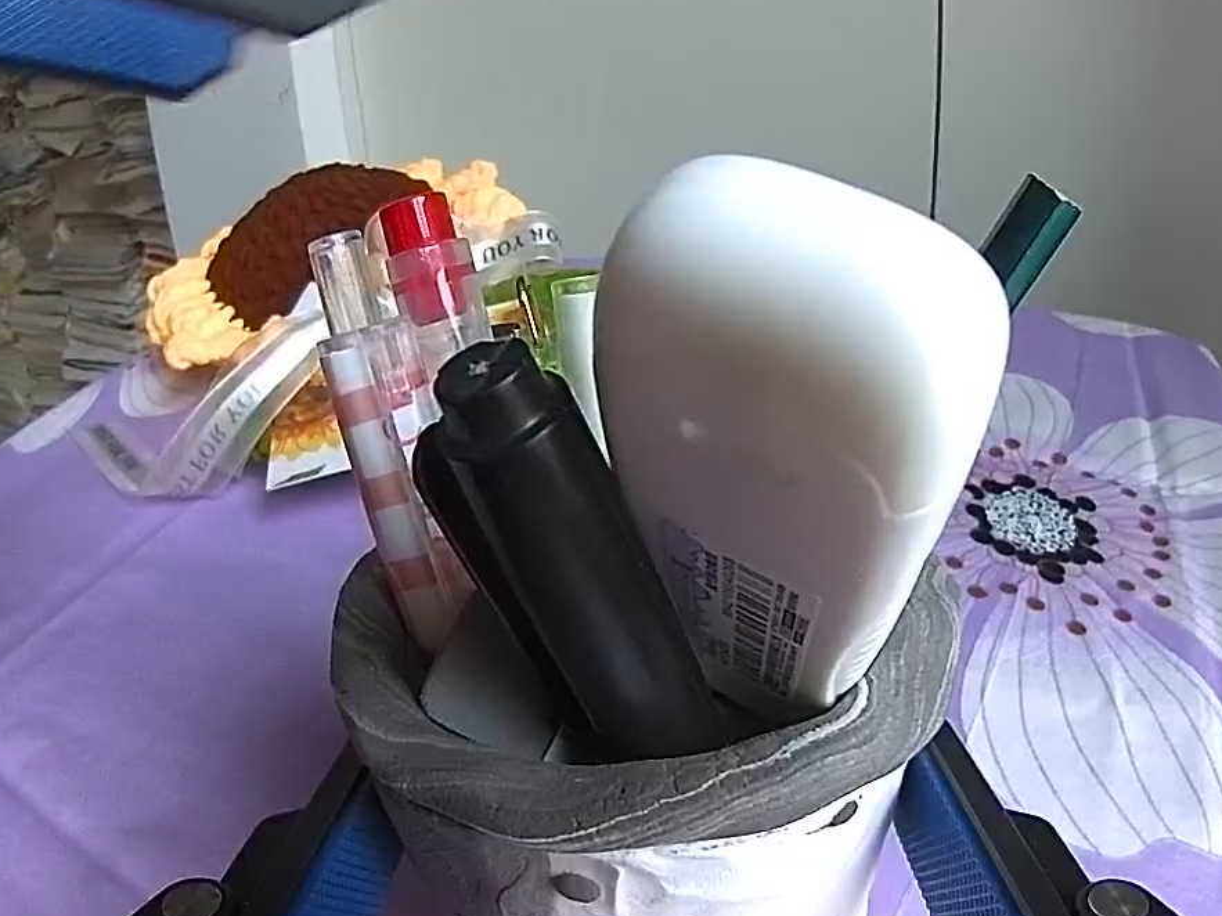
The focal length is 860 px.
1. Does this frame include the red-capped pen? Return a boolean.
True
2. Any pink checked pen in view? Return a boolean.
True
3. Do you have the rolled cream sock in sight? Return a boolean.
False
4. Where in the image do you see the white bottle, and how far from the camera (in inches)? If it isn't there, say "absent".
<788, 392>, 2.0 inches
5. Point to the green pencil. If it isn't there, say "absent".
<1031, 227>
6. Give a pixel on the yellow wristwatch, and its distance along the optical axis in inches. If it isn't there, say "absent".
absent
